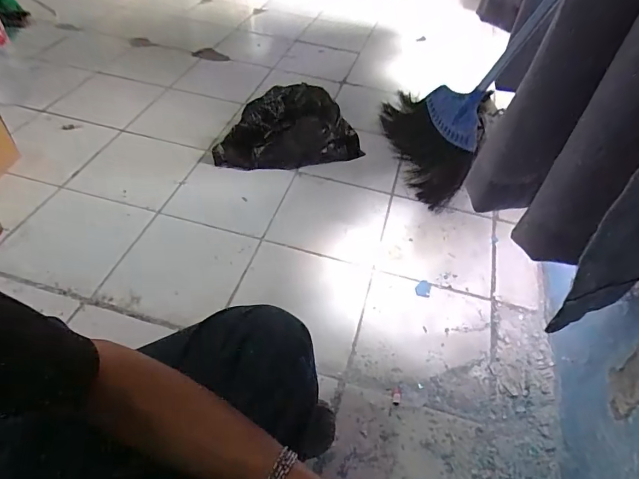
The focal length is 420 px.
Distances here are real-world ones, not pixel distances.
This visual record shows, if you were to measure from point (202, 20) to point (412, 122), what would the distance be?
0.92m

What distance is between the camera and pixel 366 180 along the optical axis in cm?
88.0

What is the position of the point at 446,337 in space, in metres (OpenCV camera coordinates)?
(0.196, 0.151, 0.642)

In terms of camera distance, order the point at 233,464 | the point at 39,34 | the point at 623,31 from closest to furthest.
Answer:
1. the point at 233,464
2. the point at 623,31
3. the point at 39,34

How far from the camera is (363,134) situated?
3.307 feet

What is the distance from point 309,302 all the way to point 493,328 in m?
0.29

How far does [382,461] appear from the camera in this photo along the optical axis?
50.3 cm

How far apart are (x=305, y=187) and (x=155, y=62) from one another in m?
0.65

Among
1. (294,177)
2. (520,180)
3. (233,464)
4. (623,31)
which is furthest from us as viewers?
(294,177)

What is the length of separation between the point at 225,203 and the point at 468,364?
1.655 feet

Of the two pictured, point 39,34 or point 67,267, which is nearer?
point 67,267

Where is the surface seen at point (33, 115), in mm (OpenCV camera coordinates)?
(-616, -268, 907)

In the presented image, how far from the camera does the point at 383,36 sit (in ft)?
4.30

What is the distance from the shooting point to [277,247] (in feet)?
2.41

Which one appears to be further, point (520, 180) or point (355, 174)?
point (355, 174)

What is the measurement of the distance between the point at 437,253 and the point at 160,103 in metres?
0.75

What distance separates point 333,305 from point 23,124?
2.543 ft

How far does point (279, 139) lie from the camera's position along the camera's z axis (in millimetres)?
896

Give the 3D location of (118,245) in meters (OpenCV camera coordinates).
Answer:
(-0.347, 0.010, 0.724)

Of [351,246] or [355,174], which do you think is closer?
[351,246]

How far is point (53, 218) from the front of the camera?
0.73m

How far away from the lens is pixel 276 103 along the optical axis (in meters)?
0.91

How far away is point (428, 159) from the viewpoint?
906mm
